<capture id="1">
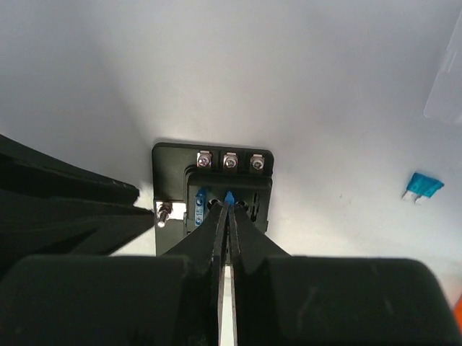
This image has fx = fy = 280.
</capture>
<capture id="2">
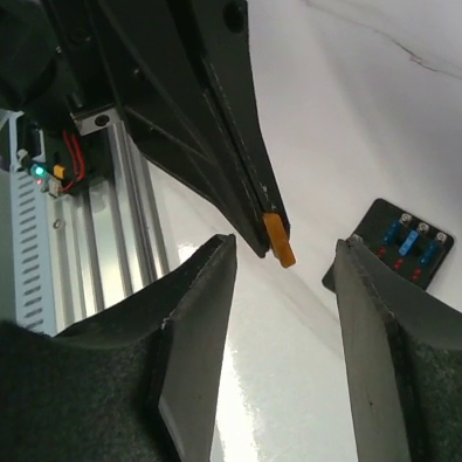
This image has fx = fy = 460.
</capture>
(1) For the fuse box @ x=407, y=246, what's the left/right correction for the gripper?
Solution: Right 0.088m.
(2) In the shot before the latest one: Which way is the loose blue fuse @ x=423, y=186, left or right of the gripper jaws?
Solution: Right.
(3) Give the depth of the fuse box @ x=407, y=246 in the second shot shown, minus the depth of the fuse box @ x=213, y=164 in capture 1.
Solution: 0.166m.
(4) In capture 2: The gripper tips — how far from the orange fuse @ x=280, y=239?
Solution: Roughly 0.012m.
